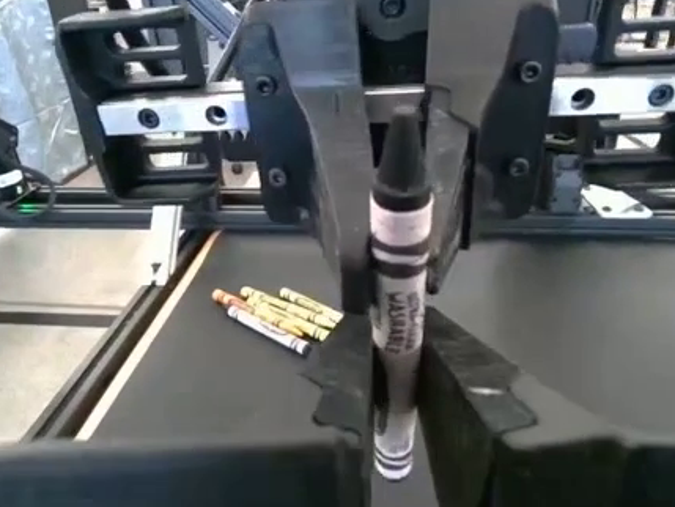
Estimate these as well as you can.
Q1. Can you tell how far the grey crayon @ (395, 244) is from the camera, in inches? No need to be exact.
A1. 3 inches

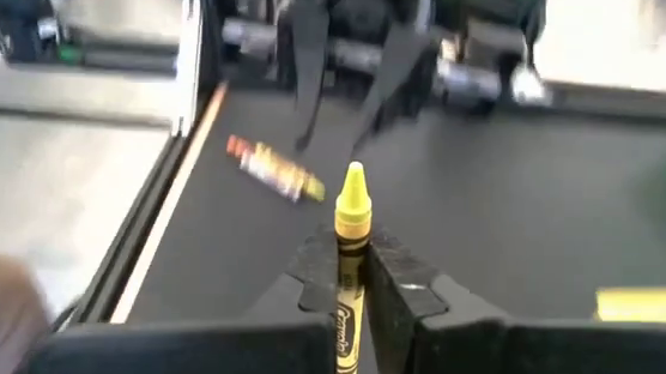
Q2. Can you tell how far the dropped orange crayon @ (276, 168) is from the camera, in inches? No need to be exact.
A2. 16 inches

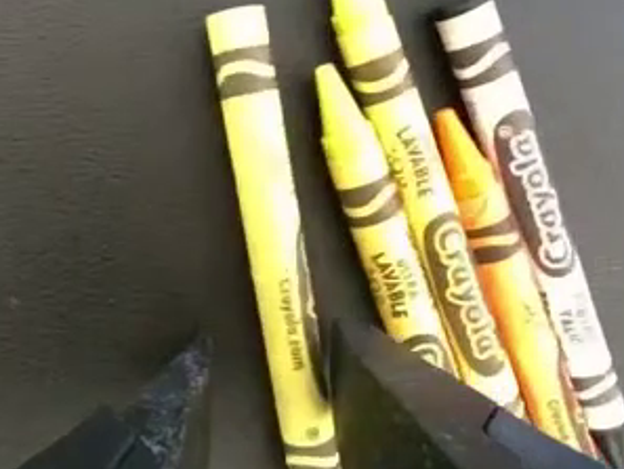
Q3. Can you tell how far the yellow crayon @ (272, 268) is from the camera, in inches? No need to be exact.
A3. 4 inches

